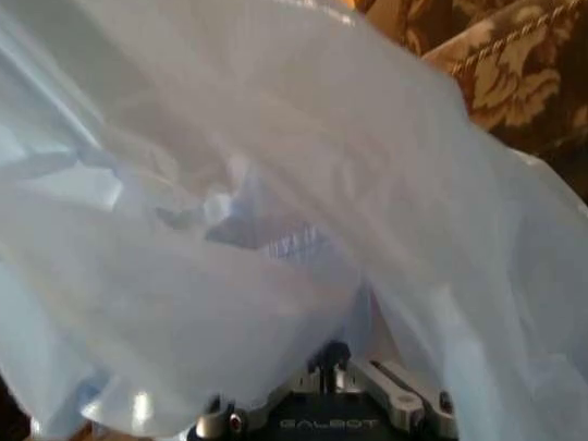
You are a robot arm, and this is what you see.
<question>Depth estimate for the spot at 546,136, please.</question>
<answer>0.610 metres</answer>
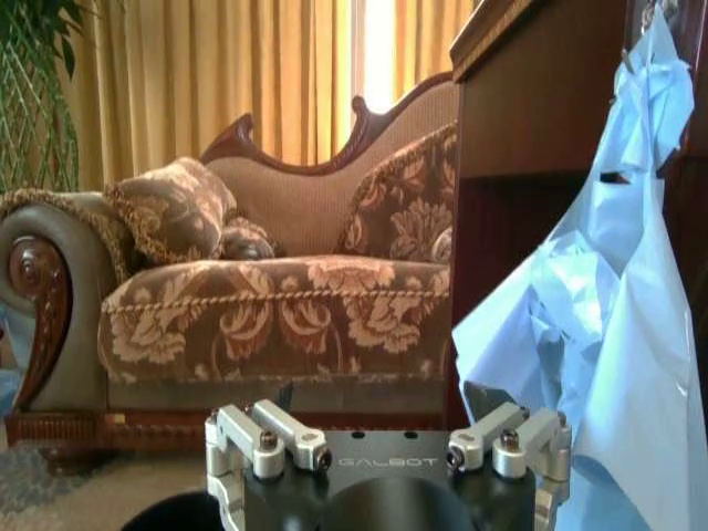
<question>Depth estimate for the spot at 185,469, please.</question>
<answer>1.096 metres</answer>
